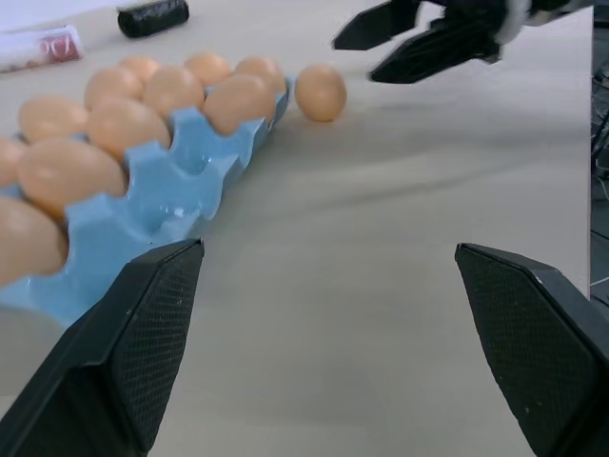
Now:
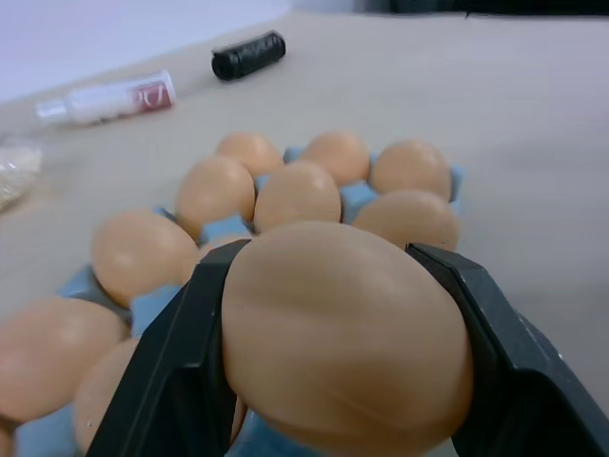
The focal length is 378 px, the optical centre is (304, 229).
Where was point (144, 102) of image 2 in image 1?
[51, 52]
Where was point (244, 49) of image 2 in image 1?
[147, 9]
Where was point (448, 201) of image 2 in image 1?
[285, 98]
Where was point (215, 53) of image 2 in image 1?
[120, 12]
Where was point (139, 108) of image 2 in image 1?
[47, 57]
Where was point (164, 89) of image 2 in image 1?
[70, 41]
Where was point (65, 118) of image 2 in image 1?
out of view
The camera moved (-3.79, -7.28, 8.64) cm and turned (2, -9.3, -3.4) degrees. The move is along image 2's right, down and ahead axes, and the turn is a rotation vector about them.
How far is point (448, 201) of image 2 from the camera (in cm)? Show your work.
In image 1: (285, 98)
Lens distortion: small
Corrected for the turn = (285, 98) rotated by (-2, 9.3, 3.4) degrees = (354, 113)
Disparity in x = 354 - 448 = -94 px
Pixels from centre = 354 - 304 = 50 px
Depth = (focal length * move right - pixels from centre * move ahead) / disparity = (378 * (-3.79) - 50 * 8.64) / (-94) = (-1432.62 - 432) / (-94) = -1864.62 / (-94) = 19.8 cm
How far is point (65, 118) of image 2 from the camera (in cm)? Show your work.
In image 1: out of view, so can't triangulate
Estimated depth ~ 39.2 cm
